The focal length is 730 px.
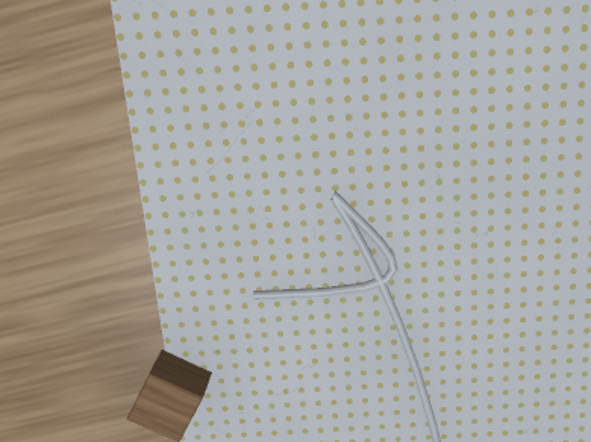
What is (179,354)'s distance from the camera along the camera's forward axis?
378 millimetres

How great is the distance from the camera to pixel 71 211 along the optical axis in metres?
0.36

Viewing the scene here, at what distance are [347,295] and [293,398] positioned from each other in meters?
0.07

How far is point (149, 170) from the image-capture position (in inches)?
13.86

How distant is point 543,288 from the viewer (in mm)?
357

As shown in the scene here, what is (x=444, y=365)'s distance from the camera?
1.217 feet

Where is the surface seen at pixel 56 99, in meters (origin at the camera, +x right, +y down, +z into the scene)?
(-0.108, -0.055, 0.346)

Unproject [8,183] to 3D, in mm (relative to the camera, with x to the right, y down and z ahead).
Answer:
(-135, -17, 359)

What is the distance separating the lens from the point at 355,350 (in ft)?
1.22

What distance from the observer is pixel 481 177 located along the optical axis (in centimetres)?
34.3

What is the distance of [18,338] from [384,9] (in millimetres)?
242

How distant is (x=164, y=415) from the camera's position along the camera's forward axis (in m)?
0.36

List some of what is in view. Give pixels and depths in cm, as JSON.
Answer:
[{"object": "block", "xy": [170, 395], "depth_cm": 35.3}]
